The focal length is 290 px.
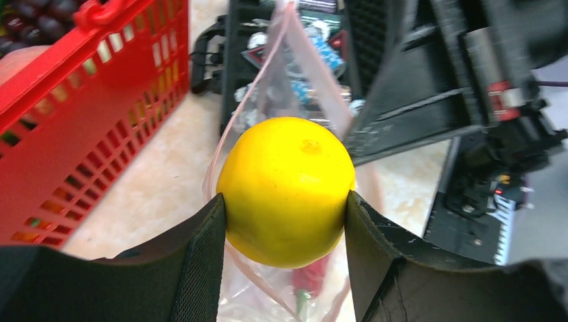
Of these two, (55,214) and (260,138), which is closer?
(260,138)

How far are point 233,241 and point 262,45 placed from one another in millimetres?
405

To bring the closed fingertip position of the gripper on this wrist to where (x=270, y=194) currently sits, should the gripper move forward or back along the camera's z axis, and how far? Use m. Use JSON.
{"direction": "back", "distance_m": 0.026}

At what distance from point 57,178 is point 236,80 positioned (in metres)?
0.26

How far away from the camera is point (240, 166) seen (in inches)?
5.16

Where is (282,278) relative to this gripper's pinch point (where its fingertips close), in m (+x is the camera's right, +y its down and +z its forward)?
(-0.007, 0.129, 0.214)

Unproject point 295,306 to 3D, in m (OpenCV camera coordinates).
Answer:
(0.009, 0.179, 0.356)

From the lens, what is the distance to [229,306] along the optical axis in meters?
0.36

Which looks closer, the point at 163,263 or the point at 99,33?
the point at 163,263

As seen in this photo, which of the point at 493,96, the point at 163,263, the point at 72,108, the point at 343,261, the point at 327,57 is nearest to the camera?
the point at 163,263

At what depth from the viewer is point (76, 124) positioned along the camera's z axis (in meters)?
0.26

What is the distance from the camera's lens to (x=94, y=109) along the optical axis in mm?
266

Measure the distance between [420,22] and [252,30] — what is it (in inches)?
14.87

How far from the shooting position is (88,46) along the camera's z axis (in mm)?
213

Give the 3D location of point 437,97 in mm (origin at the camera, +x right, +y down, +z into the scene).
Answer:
(85, -36, 166)

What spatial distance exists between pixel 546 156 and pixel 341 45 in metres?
0.34

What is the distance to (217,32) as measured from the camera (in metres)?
0.49

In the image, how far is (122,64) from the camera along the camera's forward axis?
270mm

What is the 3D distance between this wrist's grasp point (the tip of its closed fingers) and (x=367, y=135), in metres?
0.07

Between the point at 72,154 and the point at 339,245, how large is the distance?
0.34 meters

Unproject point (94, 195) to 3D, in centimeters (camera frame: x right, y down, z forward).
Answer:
(-24.3, 4.3, 35.8)

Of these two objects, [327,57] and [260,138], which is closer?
[260,138]

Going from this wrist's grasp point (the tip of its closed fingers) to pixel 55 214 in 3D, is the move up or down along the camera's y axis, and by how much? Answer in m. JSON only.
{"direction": "down", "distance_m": 0.036}

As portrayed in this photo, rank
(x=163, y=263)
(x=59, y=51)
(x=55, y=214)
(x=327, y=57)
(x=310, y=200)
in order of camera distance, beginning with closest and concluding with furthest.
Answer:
(x=163, y=263) → (x=310, y=200) → (x=59, y=51) → (x=55, y=214) → (x=327, y=57)

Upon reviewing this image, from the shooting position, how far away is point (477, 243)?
1.444ft

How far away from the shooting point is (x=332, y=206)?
13.0 cm

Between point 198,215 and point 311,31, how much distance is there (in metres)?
0.45
